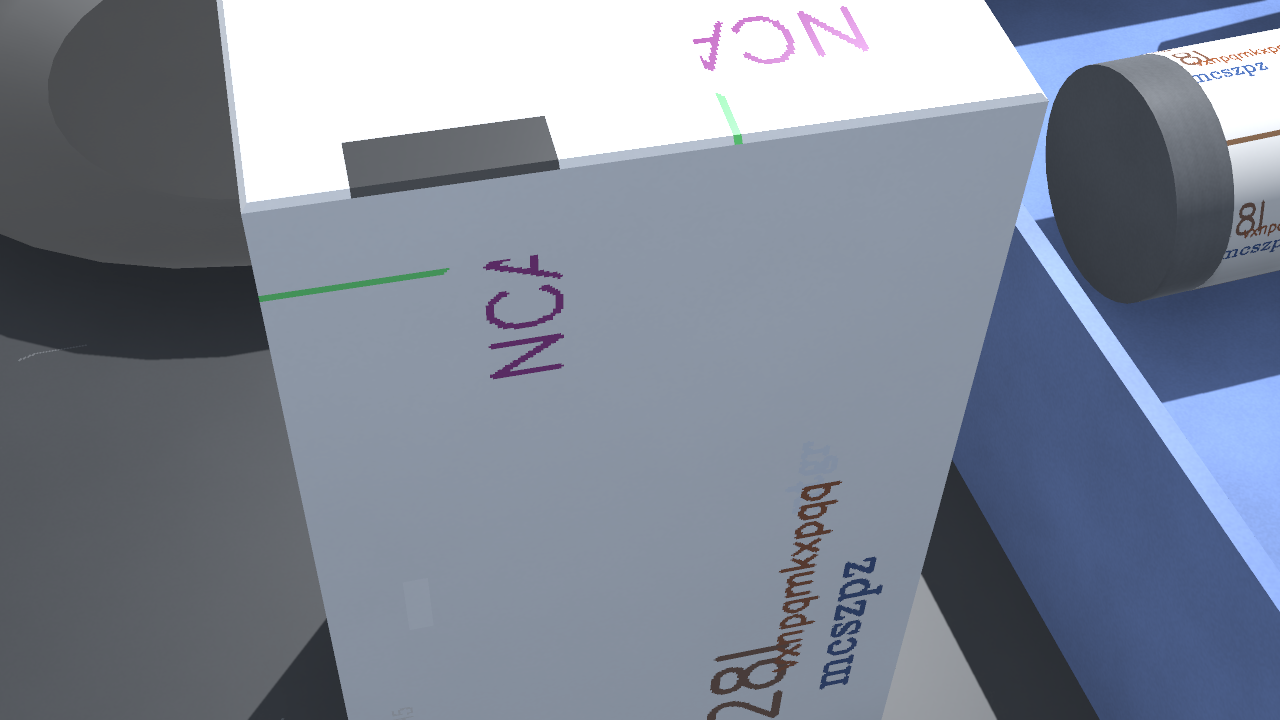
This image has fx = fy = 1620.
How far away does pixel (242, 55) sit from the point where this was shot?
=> Approximately 19.4 centimetres.
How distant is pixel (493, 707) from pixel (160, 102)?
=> Somewhere around 25.3 centimetres.
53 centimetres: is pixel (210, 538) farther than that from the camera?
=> no
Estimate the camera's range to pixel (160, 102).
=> About 45.3 centimetres.
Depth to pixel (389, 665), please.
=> Approximately 24.9 centimetres.
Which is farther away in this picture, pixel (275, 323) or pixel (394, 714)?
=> Pixel (394, 714).
